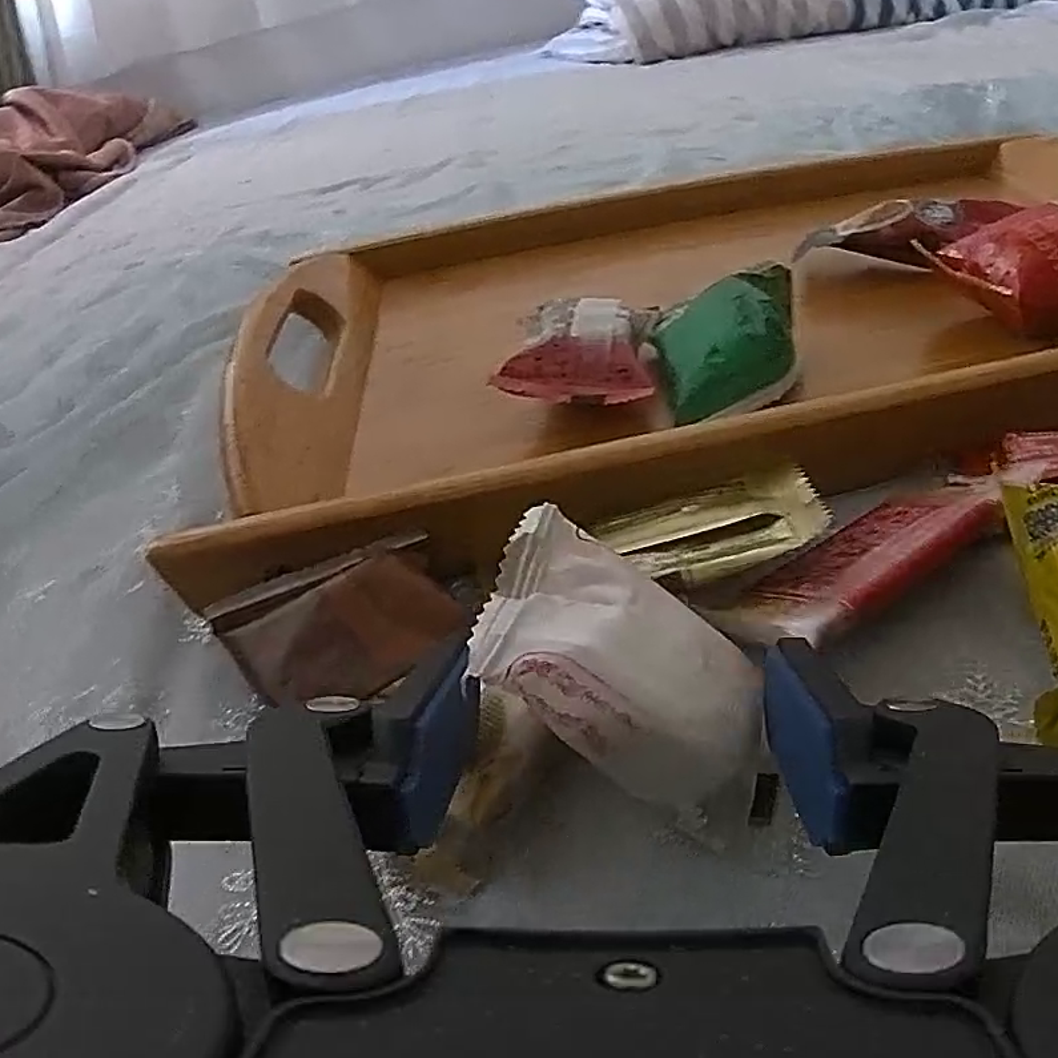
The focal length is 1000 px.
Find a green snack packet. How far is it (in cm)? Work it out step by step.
Position in the image: (727, 353)
Edge pixels: (660, 369), (792, 325)
Size in the image = √((792 - 660)² + (369 - 325)²) = 139 px
Real size ≈ 4.0 cm
Distance from the camera = focal length × real size / size in the image = 1000 × 4.0 / 139 = 28.8 cm
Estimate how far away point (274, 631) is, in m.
0.202
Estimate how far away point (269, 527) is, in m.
0.221
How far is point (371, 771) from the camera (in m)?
0.096
